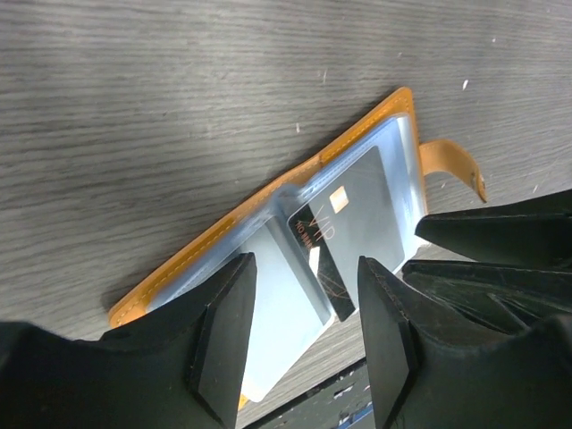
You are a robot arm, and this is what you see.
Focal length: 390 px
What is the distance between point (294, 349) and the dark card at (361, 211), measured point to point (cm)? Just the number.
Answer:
8.1
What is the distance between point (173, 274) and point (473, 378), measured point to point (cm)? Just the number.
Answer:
12.0
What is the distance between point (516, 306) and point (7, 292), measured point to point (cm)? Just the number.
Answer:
17.6
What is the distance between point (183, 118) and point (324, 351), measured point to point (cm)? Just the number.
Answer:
17.4
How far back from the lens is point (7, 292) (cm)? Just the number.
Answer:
12.1
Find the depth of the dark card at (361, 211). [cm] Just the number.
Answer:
18.1
